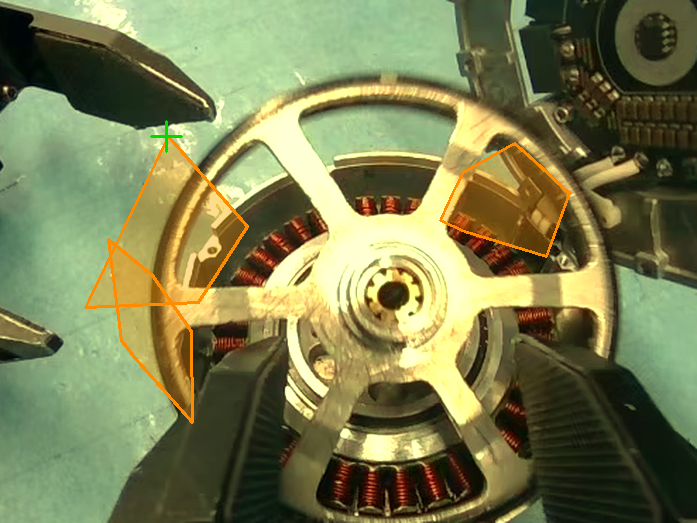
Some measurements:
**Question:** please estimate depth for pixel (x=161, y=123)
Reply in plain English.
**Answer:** Approximately 16.4 cm.

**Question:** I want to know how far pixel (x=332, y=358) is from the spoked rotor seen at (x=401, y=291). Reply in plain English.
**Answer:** roughly 2.0 cm

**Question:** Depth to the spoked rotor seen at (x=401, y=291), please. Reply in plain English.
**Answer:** 9.5 cm from the camera.

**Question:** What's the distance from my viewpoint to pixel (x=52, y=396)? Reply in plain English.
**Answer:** Maybe 15.5 cm.

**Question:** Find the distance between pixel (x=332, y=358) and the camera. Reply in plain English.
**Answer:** 10.5 cm from the camera.

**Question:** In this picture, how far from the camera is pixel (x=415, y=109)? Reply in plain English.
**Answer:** I'd estimate 11.4 cm.

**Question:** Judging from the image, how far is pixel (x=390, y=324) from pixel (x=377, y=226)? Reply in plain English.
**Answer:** About 1.7 cm apart.

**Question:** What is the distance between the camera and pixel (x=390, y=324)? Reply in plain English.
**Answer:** I'd estimate 9.5 cm.

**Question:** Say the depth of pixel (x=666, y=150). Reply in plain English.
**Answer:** The depth is 10.0 cm.

